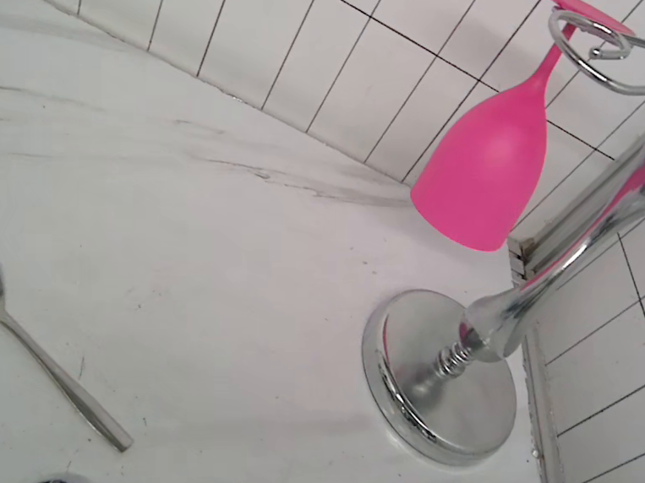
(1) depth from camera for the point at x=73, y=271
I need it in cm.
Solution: 40.7 centimeters
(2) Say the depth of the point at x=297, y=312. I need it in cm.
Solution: 47.6 centimeters
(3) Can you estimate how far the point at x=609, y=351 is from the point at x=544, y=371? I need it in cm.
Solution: 8.5 centimeters
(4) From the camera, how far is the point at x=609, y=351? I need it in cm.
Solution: 56.9 centimeters
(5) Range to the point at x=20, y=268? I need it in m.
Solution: 0.391 meters
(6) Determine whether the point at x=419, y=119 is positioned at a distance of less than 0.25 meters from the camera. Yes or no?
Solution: no
